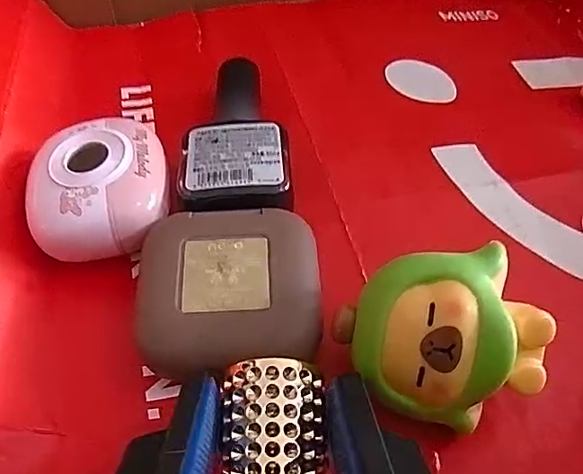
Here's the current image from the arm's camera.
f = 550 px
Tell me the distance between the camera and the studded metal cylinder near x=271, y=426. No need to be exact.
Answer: approximately 11 cm
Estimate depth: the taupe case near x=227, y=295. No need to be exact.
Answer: approximately 14 cm
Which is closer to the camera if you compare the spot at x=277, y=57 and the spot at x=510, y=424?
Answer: the spot at x=510, y=424
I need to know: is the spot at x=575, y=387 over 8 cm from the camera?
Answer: yes
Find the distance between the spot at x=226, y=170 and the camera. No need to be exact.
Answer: approximately 16 cm
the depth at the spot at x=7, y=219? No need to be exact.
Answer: approximately 16 cm
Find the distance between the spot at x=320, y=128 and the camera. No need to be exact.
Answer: approximately 21 cm
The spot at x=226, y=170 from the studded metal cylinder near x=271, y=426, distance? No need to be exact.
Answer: approximately 8 cm
